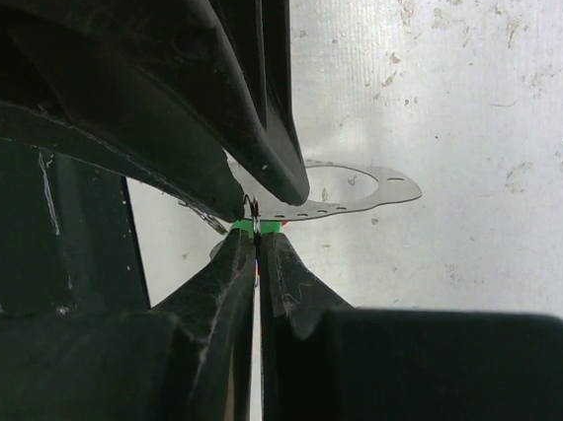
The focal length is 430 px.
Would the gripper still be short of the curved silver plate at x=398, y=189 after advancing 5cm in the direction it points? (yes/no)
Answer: Yes
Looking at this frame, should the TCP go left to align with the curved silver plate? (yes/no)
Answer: No
